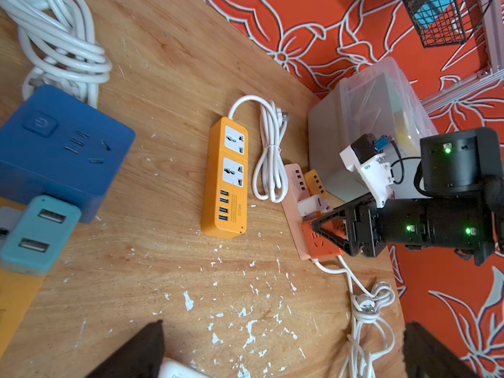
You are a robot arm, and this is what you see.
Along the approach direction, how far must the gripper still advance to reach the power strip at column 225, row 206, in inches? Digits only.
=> 8.1
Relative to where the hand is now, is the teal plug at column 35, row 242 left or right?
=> left
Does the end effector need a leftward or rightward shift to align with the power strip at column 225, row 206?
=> left
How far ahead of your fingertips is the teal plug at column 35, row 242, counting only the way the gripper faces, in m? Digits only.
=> 0.055
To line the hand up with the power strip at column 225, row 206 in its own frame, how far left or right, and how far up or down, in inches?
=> left by 2.7 and down by 2.4
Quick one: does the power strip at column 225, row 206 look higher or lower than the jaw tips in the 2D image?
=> higher
